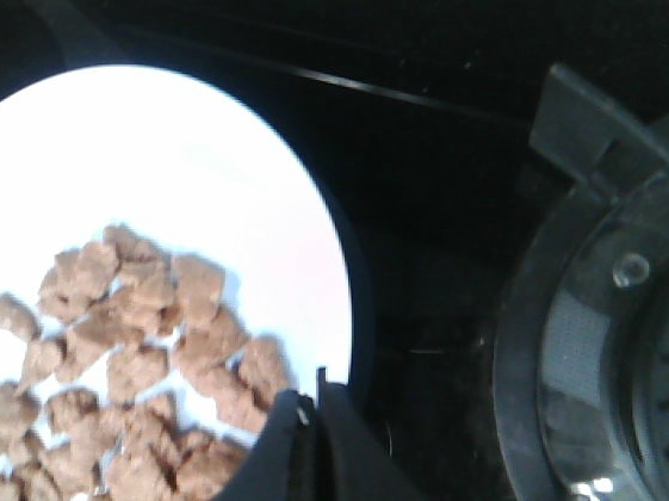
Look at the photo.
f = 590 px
- can see the meat: Yep
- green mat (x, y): No green mat in view
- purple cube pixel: Can't see any purple cube
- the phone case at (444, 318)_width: Phone case not found
